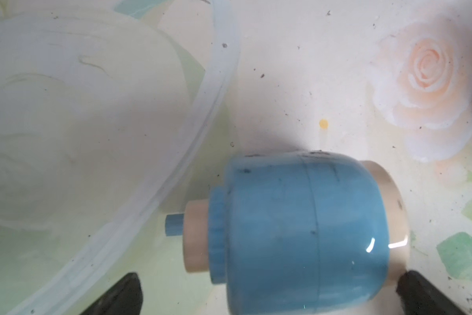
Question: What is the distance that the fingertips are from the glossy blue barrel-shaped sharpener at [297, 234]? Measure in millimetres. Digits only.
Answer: 25

